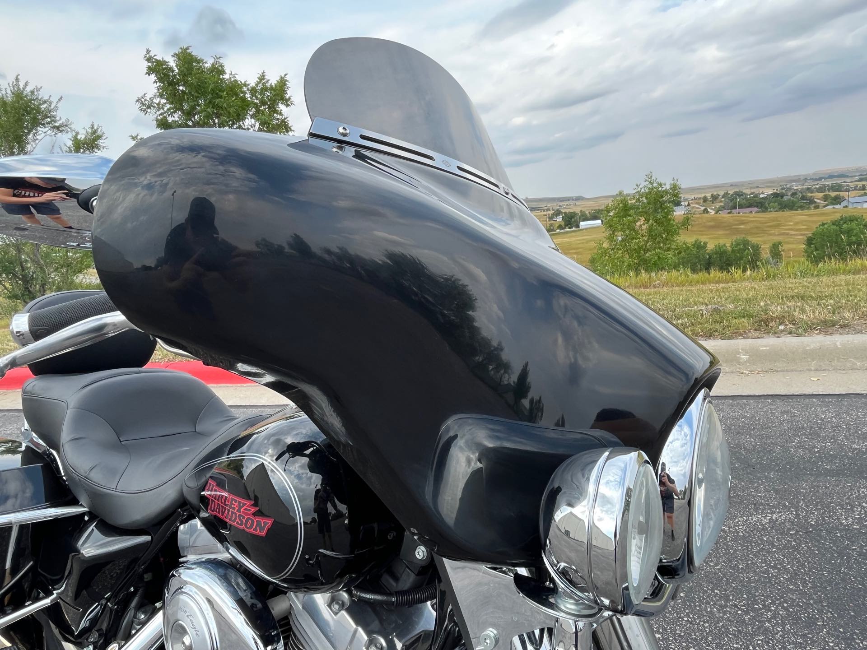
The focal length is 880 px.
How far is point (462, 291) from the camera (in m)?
0.83
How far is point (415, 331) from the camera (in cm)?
82.4
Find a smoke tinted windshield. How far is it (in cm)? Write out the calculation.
Position in the image: (398, 99)
Endpoints: (311, 57), (510, 184)
Size in the image = sqrt((510 - 311)^2 + (184 - 57)^2) = 236 px
True size ≈ 29.4 cm
Distance from the camera = focal length * true size / size in the image = 880 * 29.4 / 236 = 109.6 cm
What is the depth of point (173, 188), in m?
0.85
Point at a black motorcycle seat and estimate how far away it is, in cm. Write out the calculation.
Position in the image: (129, 436)
Endpoints: (27, 422), (263, 419)
Size in the image = sqrt((263 - 27)^2 + (422 - 419)^2) = 236 px
True size ≈ 37.7 cm
Distance from the camera = focal length * true size / size in the image = 880 * 37.7 / 236 = 140.6 cm
